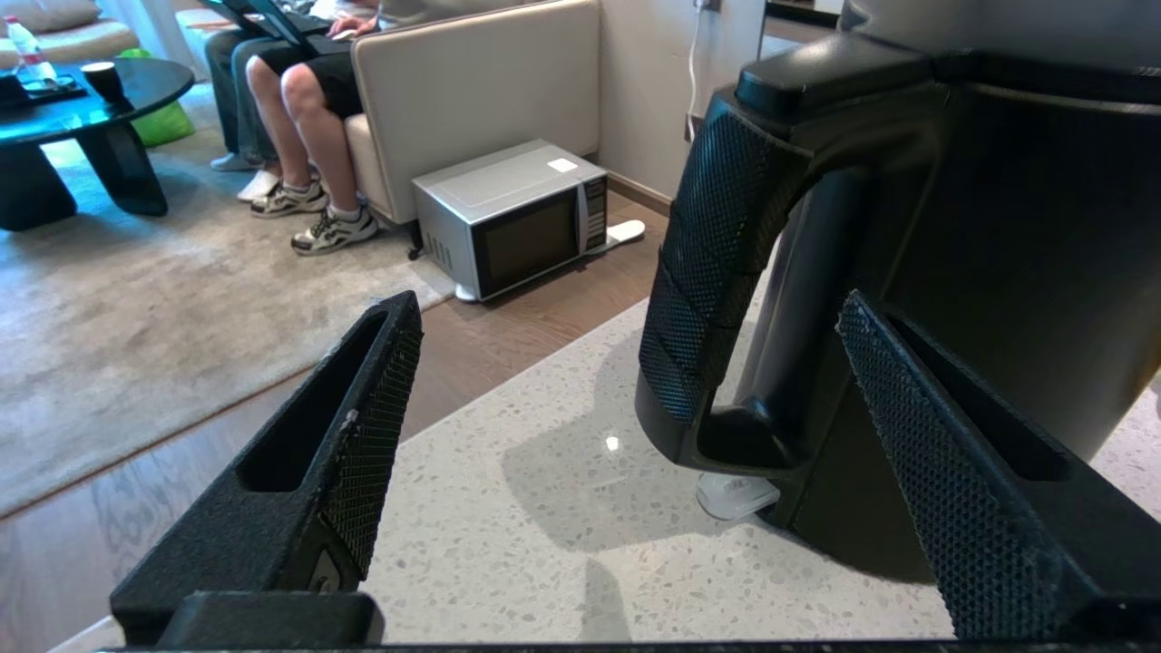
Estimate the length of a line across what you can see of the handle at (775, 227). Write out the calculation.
True span ≈ 12.5 cm
Edge pixels: (682, 463), (853, 35)
Apparent span = √((853 - 682)² + (463 - 35)²) = 461 px
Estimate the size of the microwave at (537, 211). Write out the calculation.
True span ≈ 56.4 cm
Edge pixels: (425, 246), (606, 190)
Apparent span = √((606 - 425)² + (246 - 190)²) = 189 px
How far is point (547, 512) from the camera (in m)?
0.24
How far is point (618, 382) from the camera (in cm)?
30.1
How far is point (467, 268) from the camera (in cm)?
159.7
